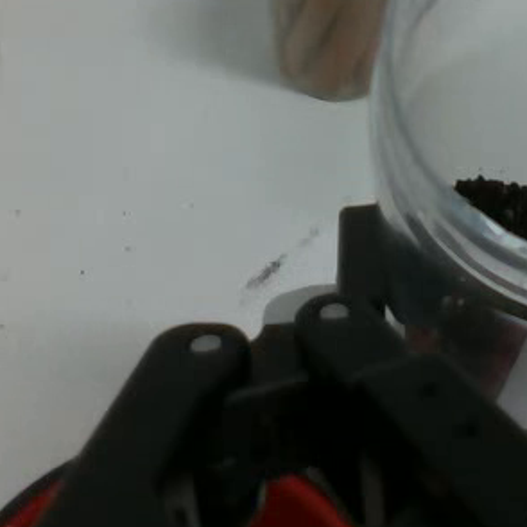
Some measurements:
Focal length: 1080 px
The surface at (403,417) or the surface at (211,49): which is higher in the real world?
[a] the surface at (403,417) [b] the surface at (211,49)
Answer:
[a] the surface at (403,417)
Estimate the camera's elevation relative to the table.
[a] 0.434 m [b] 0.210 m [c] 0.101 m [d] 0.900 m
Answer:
[a] 0.434 m
